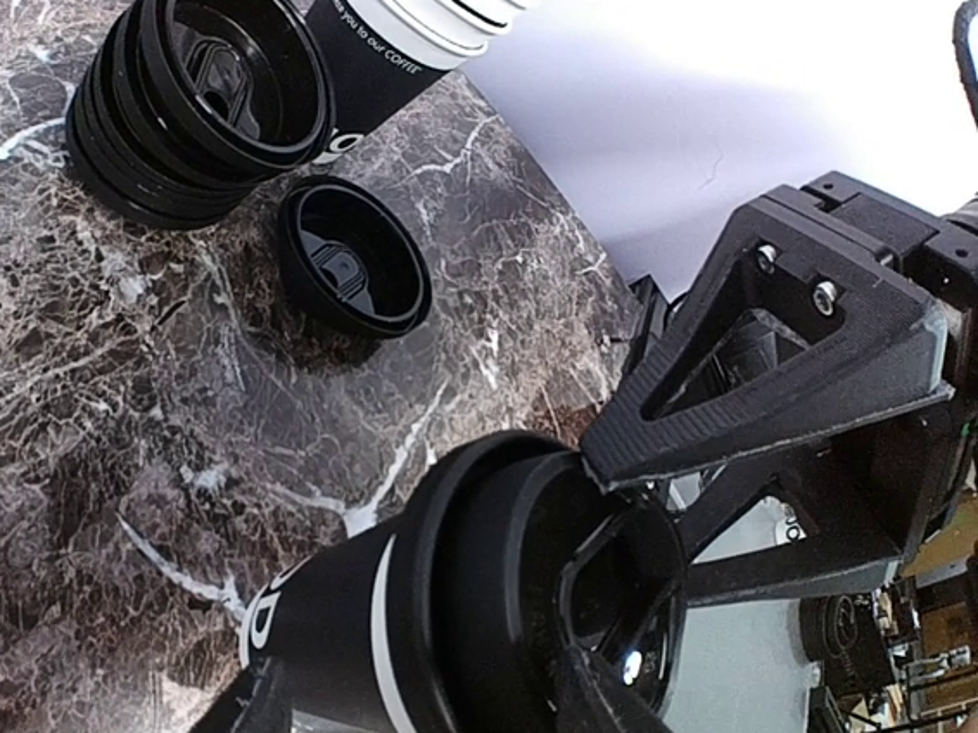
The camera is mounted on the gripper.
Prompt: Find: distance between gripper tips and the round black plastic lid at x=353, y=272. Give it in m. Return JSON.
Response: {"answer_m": 0.224}

